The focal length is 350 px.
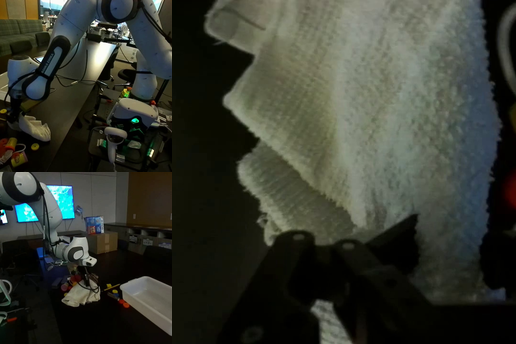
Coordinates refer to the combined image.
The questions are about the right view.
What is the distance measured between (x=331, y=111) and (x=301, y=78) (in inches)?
0.87

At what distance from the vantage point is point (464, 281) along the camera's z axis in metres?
0.131

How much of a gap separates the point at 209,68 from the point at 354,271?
14.9 centimetres

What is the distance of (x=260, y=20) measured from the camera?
179mm

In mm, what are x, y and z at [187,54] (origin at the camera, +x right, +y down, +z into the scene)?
(-83, -63, 195)

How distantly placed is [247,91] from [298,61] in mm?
31

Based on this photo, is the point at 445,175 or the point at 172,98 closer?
the point at 445,175

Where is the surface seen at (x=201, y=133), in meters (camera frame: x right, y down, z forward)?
(-0.084, -0.023, 0.214)

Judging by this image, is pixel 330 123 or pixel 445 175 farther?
pixel 330 123

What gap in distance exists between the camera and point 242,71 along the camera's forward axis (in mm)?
199

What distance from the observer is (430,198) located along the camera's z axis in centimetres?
13.8

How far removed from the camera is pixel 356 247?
12.1cm

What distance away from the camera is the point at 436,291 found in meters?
0.135

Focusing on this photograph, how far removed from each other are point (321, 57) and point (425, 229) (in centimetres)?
9.7

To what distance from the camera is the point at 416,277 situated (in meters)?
0.140

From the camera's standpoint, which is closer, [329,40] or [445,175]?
[445,175]

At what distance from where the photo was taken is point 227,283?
262 millimetres

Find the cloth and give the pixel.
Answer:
[396,119]
